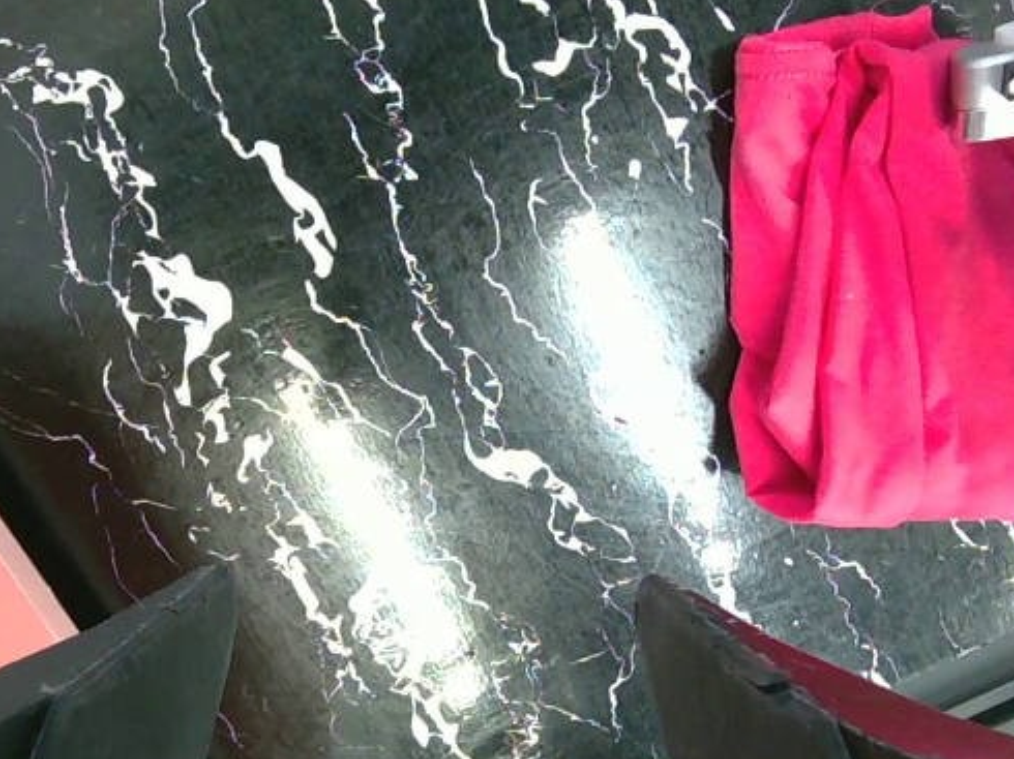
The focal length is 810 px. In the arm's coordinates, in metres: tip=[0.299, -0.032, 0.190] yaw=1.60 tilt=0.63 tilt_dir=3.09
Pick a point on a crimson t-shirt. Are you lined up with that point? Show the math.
Crimson t-shirt: at (857, 294)
Where the gripper would land, going straight down: (415, 431)
Gap right in the picture: about 0.150 m
Gap up in the picture: about 0.056 m
Picture right, in the arm's axes = (cos(yaw), sin(yaw)) = (cos(1.60), sin(1.60)) = (-0.029, 1.000)
Picture up, in the arm's axes = (-sin(yaw), cos(yaw)) = (-1.000, -0.029)
Move = gap right * picture right + gap up * picture up = 0.150 * (-0.029, 1.000) + 0.056 * (-1.000, -0.029) = (-0.060, 0.148) m
Target = tip + move = (0.299, -0.032) + (-0.060, 0.148) = (0.239, 0.116) m
Distance to move = sqrt((-0.060)^2 + 0.148^2) = 0.160 m
Lined up (within 0.02 m)? 0.160 >= 0.02, so no
